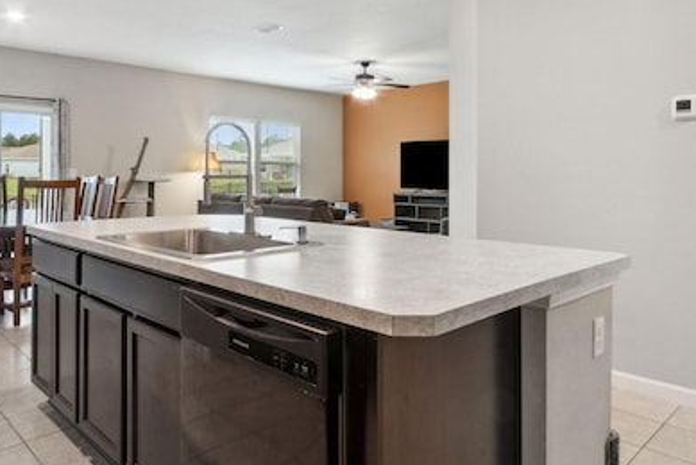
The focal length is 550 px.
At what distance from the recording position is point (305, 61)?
7168 mm

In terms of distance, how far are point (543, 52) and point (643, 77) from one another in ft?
1.92

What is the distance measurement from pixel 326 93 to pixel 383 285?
9053 mm

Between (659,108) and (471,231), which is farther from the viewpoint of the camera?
(471,231)

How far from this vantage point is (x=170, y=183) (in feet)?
26.4

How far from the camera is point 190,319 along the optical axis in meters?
1.51

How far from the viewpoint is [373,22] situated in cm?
537

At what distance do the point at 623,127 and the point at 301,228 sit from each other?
190cm

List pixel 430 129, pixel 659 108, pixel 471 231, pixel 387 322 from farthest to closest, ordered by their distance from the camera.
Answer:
pixel 430 129 → pixel 471 231 → pixel 659 108 → pixel 387 322

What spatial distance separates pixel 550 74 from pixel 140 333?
8.63 ft

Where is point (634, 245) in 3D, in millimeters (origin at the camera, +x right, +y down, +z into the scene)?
(1513, 61, 2948)

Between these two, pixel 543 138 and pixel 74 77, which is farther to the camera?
pixel 74 77

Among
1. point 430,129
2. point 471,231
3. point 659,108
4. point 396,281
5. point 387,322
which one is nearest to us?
point 387,322

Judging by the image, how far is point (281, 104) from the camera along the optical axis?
30.6 feet

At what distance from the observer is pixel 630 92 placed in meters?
2.87

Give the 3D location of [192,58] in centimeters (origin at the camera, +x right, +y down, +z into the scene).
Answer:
(-205, -230, 693)

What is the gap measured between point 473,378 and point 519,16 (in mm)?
2683

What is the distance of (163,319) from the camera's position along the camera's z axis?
1.70 m

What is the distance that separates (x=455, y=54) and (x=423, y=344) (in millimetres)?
3480

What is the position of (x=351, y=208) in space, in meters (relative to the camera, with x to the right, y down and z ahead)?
(0.06, -0.47, 9.99)

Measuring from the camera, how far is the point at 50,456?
2.30 meters

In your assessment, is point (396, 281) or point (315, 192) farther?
point (315, 192)

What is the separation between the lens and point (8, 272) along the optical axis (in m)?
4.29
